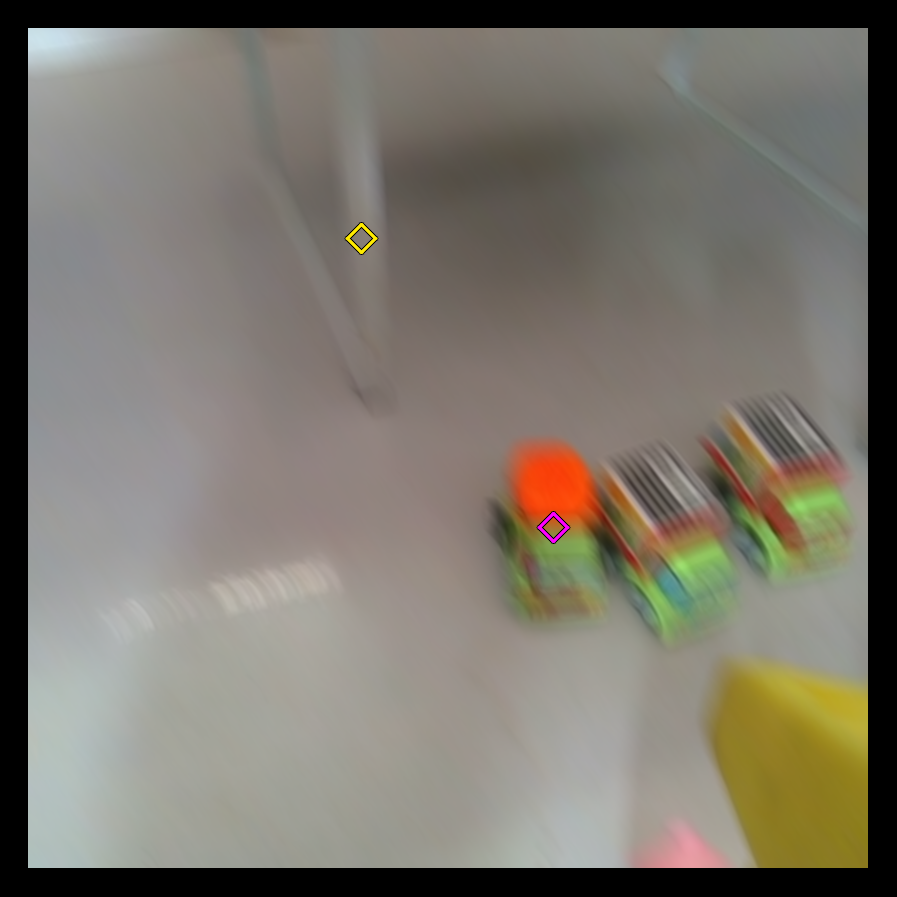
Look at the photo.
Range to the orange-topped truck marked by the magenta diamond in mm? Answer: 221 mm
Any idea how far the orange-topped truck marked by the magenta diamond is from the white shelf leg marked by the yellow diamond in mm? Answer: 116 mm
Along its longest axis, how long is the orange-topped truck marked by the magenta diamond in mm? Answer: 55 mm
